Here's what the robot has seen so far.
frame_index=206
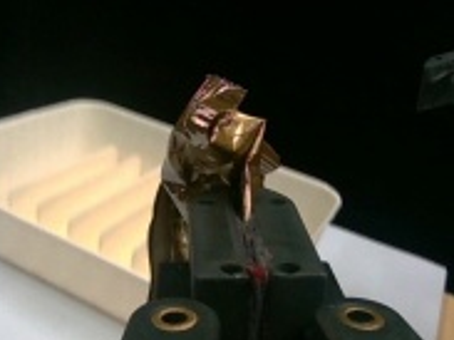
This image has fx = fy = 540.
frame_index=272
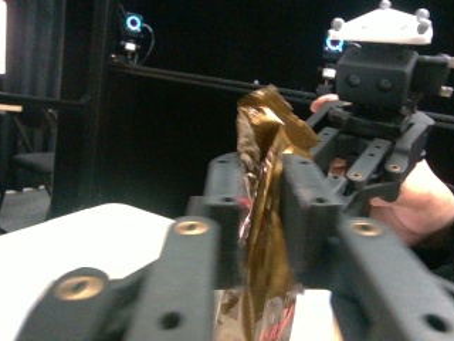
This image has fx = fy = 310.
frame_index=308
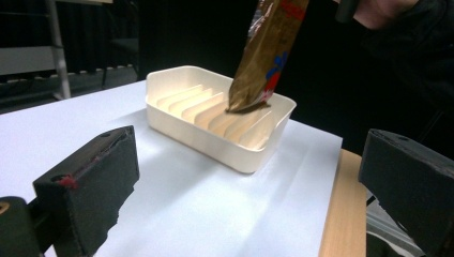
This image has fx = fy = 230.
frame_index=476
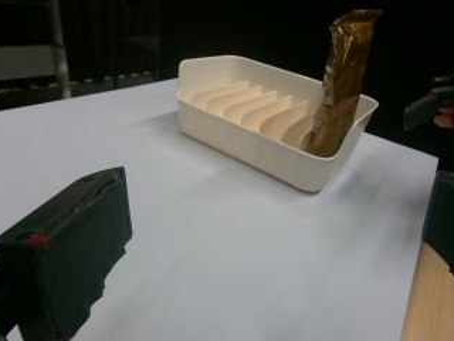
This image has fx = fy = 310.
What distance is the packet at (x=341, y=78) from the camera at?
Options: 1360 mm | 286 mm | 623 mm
286 mm
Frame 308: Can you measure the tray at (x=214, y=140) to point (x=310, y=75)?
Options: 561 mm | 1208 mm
561 mm
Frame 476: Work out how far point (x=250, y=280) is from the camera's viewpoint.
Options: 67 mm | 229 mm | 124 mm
229 mm
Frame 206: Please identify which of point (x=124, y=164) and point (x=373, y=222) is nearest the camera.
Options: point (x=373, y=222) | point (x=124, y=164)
point (x=124, y=164)
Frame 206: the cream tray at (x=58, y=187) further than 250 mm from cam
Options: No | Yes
Yes
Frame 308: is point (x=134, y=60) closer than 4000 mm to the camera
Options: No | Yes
Yes
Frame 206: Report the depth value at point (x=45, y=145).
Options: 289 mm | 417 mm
417 mm
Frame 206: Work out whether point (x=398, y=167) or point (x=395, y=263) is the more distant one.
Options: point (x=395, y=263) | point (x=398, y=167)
point (x=398, y=167)
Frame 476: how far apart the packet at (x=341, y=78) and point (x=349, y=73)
11 mm
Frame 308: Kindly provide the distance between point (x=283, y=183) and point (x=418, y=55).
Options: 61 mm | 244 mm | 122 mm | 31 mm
244 mm
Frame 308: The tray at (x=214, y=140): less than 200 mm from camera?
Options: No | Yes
No
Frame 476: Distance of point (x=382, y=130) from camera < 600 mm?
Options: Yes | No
No
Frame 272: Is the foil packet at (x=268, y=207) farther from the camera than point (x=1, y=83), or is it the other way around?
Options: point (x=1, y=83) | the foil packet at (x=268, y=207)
point (x=1, y=83)
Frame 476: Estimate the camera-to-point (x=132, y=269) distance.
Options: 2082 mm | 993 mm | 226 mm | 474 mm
226 mm
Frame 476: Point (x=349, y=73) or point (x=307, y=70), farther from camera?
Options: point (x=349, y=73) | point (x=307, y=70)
point (x=307, y=70)
